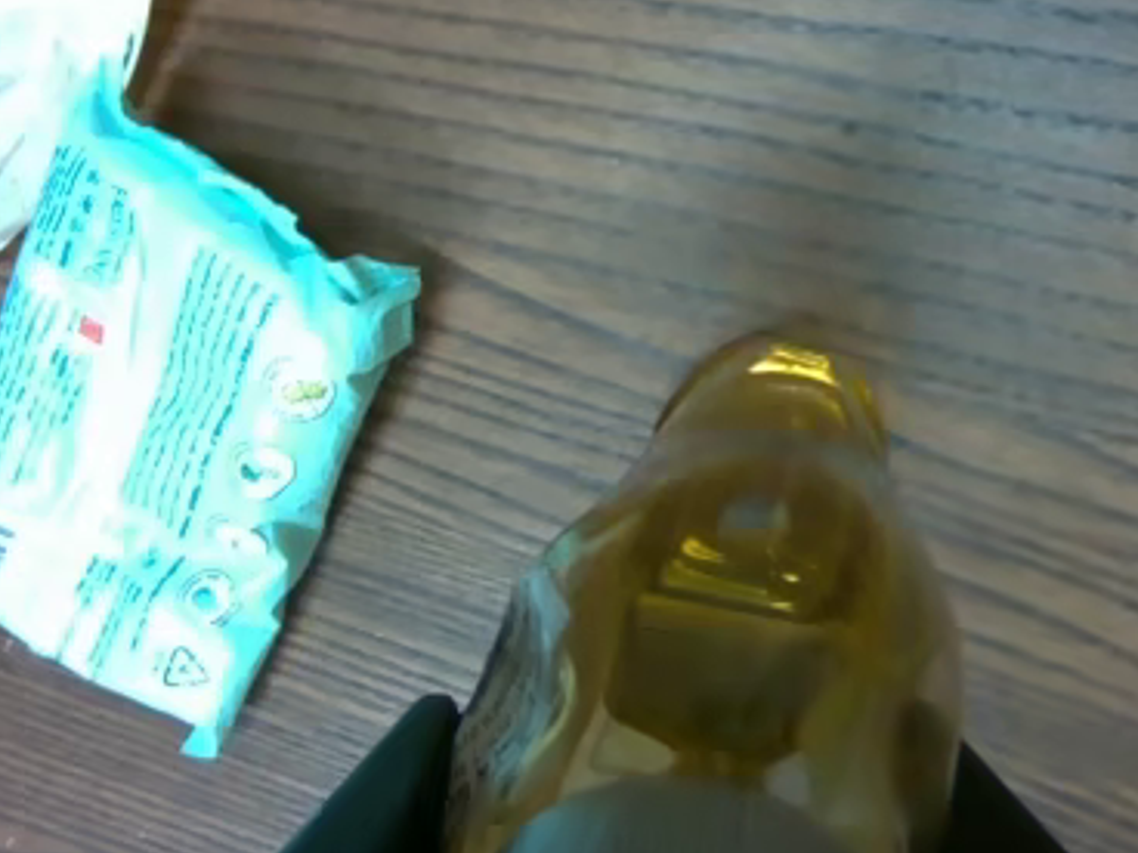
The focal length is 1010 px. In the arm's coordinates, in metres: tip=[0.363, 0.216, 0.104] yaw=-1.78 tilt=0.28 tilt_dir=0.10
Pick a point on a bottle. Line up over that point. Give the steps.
Bottle: at (712, 712)
Where the gripper would land: (760, 474)
Error right in the image ≈ 0.002 m
Error up in the image ≈ 0.013 m (measured in the arm's xy plane; from this camera angle, the point appears below the landing spot)
Image right, in the arm's axes = (cos(yaw), sin(yaw)) = (cos(-1.78), sin(-1.78)) = (-0.208, -0.978)
Image up, in the arm's axes = (-sin(yaw), cos(yaw)) = (0.978, -0.208)
Move = error right × image right + error up × image up = 0.002 × (-0.208, -0.978) + 0.013 × (0.978, -0.208) = (0.012, -0.005) m
New position = tip + move = (0.363, 0.216) + (0.012, -0.005) = (0.375, 0.211) m
Distance to move = √(0.012² + (-0.005)²) = 0.013 m
Lined up before moving (within 0.02 m)? 0.013 < 0.02, so yes
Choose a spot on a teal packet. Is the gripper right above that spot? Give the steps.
Teal packet: at (193, 347)
Where the gripper would land: (760, 474)
Error right in the image ≈ -0.101 m
Error up in the image ≈ 0.029 m
Image right, in the arm's axes = (cos(yaw), sin(yaw)) = (cos(-1.78), sin(-1.78)) = (-0.208, -0.978)
Image up, in the arm's axes = (-sin(yaw), cos(yaw)) = (0.978, -0.208)
Move = error right × image right + error up × image up = -0.101 × (-0.208, -0.978) + 0.029 × (0.978, -0.208) = (0.049, 0.093) m
New position = tip + move = (0.363, 0.216) + (0.049, 0.093) = (0.412, 0.309) m
Distance to move = √(0.049² + 0.093²) = 0.105 m
Lined up (within 0.02 m)? 0.105 ≥ 0.02, so no
